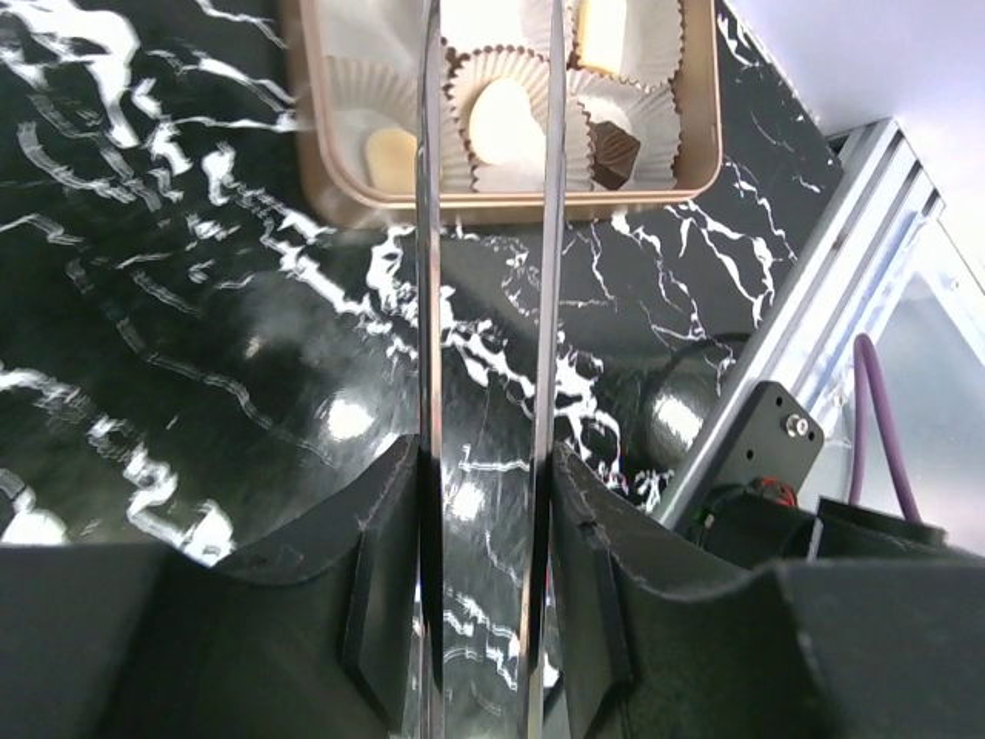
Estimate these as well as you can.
Would the chocolate seen at <617, 147> survive a crop that discards everything to the right of the gripper?
no
If an object sitting exactly at the photo's centre swapped places with the brown box seen at <316, 145>, which way would that object move, left or right?
left
